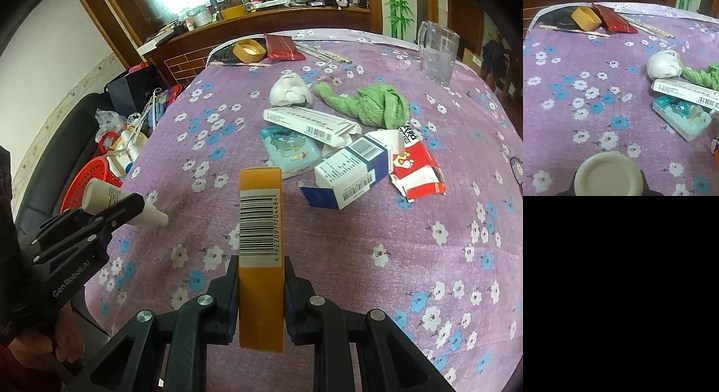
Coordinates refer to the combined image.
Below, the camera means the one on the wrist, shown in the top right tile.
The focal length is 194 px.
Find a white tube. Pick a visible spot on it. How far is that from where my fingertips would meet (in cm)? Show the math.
Where the fingertips would meet: pixel (609, 176), depth ≈ 13.1 cm
White tube: pixel (608, 189), depth ≈ 7.7 cm
Ahead = object depth - fingertip depth = 7.7 - 13.1 = -5.4 cm
Right of the fingertips ≈ 0.0 cm
Down from the fingertips ≈ -0.8 cm
Straight-line distance = sqrt(ahead^2 + right^2 + down^2) = sqrt((-5.4)^2 + 0.0^2 + (-0.8)^2) = 5.5 cm
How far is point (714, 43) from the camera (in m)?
0.478
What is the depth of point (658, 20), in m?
0.552
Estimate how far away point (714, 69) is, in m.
0.304
